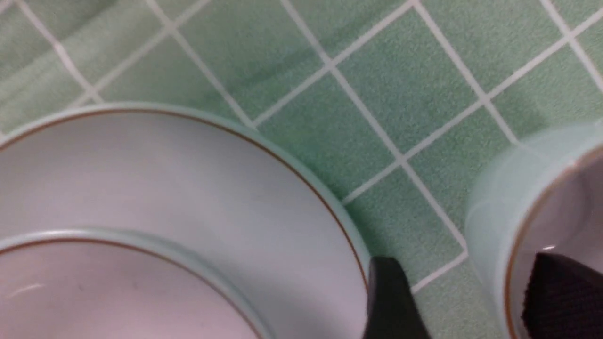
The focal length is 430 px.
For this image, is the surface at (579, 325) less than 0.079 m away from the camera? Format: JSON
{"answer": false}
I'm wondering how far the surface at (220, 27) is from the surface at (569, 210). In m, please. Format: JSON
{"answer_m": 0.152}
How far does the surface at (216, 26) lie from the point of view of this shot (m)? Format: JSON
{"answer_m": 0.162}
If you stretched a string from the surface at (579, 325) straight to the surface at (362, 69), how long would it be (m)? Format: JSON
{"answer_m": 0.110}
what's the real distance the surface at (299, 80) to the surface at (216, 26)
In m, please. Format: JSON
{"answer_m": 0.037}
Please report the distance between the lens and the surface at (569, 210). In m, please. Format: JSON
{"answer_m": 0.168}
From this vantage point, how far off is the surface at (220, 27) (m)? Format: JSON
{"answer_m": 0.162}
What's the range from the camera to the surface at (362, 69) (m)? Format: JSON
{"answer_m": 0.166}
